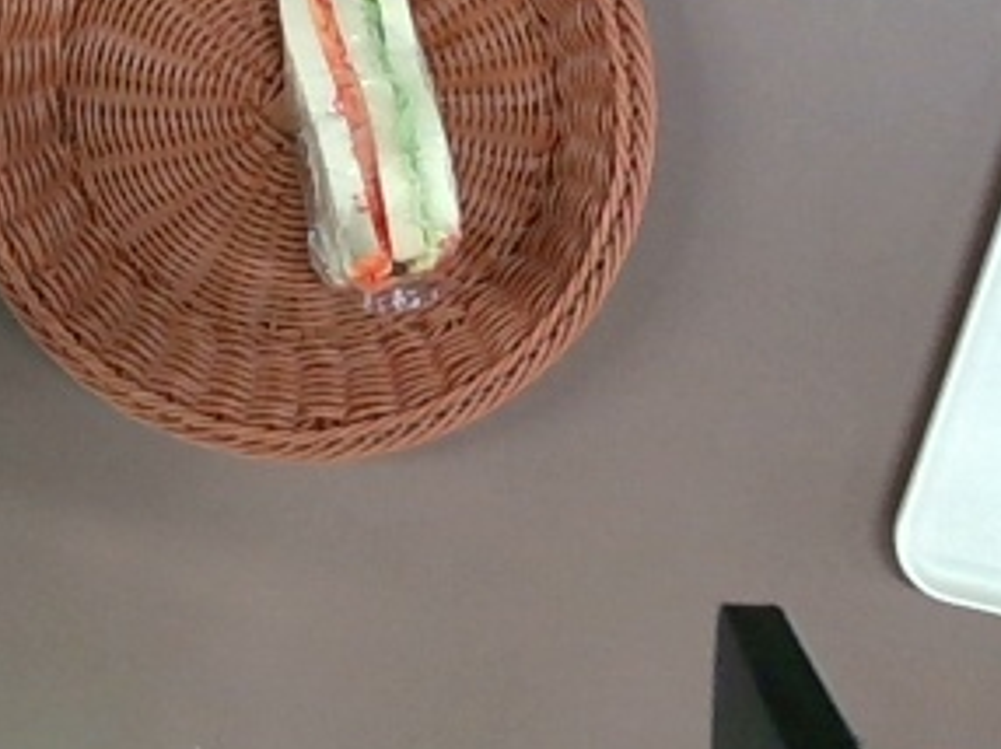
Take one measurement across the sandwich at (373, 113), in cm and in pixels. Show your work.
Physical size ≈ 5.4 cm
Opposite edges: (298, 124), (436, 104)
Apparent size = √((436 − 298)² + (124 − 104)²) = 139 px
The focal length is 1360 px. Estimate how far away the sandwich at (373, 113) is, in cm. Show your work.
Distance from the camera = focal length × physical size / apparent size = 1360 × 5.4 / 139 = 52.8 cm
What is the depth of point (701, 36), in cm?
59.6
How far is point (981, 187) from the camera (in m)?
0.603
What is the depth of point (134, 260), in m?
0.621
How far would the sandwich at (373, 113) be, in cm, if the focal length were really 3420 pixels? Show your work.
Distance from the camera = focal length × physical size / apparent size = 3420 × 5.4 / 139 = 132.9 cm
